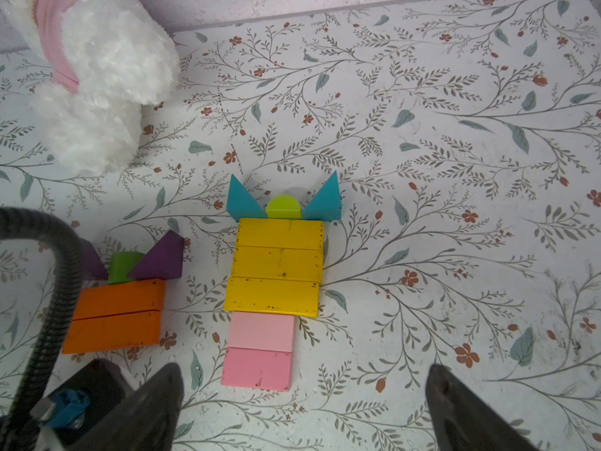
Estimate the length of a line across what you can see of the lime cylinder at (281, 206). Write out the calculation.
Real size ≈ 3.5 cm
Edge pixels: (266, 206), (301, 207)
Size in the image = √((301 - 266)² + (207 - 206)²) = 35 px
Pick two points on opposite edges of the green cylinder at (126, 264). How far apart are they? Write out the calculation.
Real size ≈ 3.1 cm
Edge pixels: (126, 251), (126, 282)
Size in the image = 282 - 251 = 31 px
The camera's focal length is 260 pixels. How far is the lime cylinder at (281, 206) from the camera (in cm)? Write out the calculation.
Depth = focal length × real size / size in the image = 260 × 3.5 / 35 = 26.0 cm
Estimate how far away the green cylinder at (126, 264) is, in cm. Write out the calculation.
Depth = focal length × real size / size in the image = 260 × 3.1 / 31 = 26.0 cm
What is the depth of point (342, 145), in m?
0.319
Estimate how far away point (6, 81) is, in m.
0.421
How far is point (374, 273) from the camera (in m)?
0.265
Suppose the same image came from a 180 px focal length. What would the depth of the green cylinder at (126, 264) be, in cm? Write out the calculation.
Depth = focal length × real size / size in the image = 180 × 3.1 / 31 = 18.0 cm
